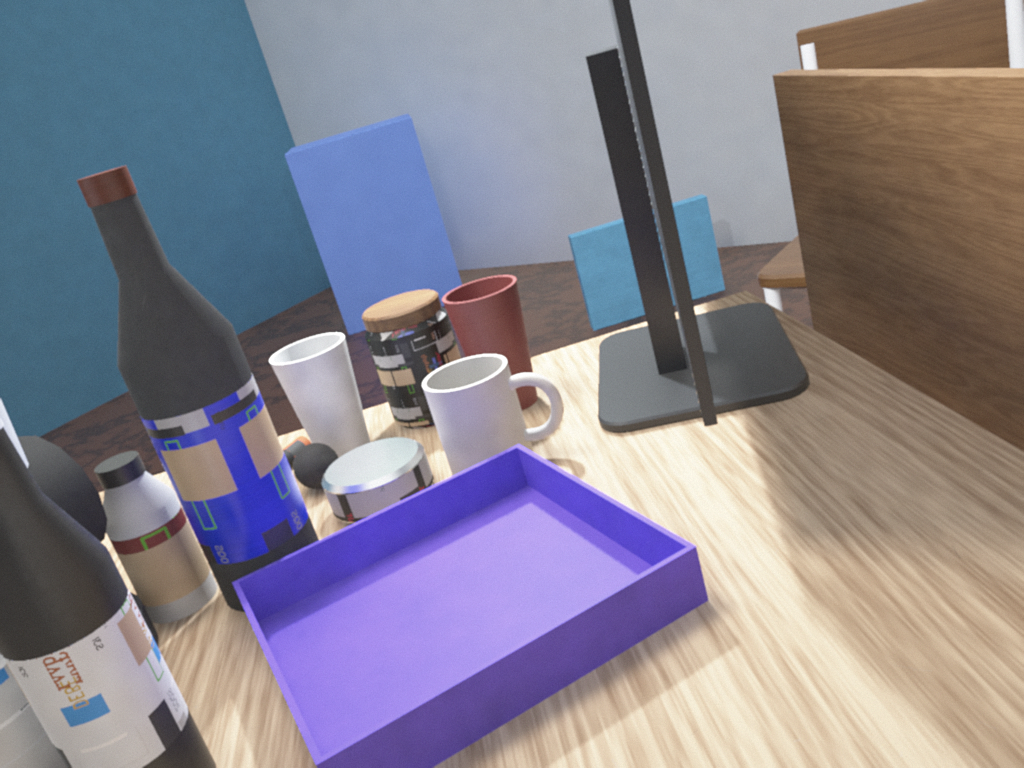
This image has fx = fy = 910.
The bottle near 197,399 lies at roughly 0.6 meters from the camera.
When the spot at 264,389 and the monitor near 728,334 are compared by distance to the camera, the closer is the monitor near 728,334.
By my estimate, the cup near 323,391 is 0.8 meters from the camera.
Measured from the camera, the spot at 515,376 is 0.7 meters away.
In the comparison between the spot at 425,68 and the spot at 565,544, the closer to the camera is the spot at 565,544.
